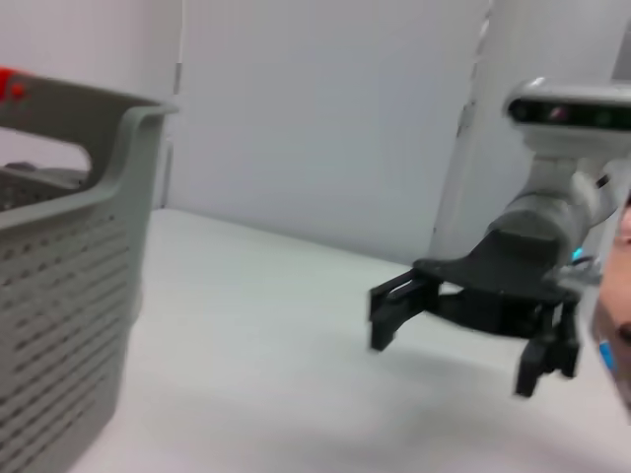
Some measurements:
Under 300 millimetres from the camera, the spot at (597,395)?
no
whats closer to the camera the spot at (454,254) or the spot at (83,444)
the spot at (83,444)
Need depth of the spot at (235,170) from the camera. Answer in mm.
about 856 millimetres
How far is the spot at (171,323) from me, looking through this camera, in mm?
about 519 millimetres
